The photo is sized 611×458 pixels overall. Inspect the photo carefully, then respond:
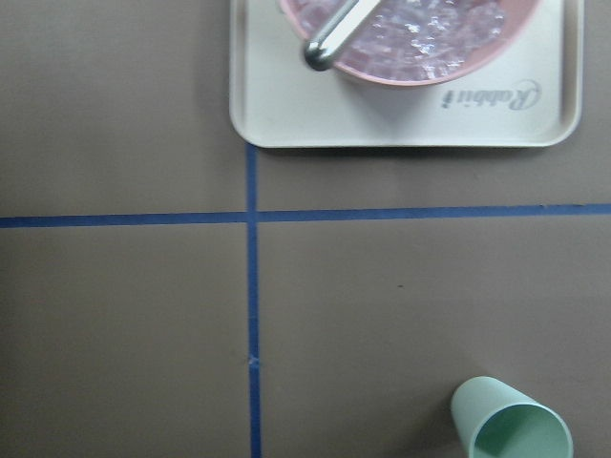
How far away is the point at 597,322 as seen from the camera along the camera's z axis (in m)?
0.408

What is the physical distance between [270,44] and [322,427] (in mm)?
355

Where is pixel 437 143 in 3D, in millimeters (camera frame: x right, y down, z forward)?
(117, -78, 395)

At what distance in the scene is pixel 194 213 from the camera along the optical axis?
1.343ft

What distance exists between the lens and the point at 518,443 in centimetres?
38.0

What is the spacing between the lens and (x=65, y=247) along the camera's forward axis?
412 millimetres

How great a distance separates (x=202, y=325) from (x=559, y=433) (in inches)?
12.11

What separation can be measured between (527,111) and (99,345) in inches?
17.60

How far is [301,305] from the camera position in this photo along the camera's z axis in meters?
0.411

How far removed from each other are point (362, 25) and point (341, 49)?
2.2 cm

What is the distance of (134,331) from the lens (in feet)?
1.356

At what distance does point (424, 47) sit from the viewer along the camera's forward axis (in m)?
0.347

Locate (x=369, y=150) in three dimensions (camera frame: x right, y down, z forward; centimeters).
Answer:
(5.8, -7.4, 40.5)

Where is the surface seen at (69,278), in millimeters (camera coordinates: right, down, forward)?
(-220, 43, 413)

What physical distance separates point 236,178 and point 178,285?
0.370 feet

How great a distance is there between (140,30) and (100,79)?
5.8 centimetres

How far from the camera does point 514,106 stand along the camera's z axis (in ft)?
1.308

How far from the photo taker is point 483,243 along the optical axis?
16.02 inches
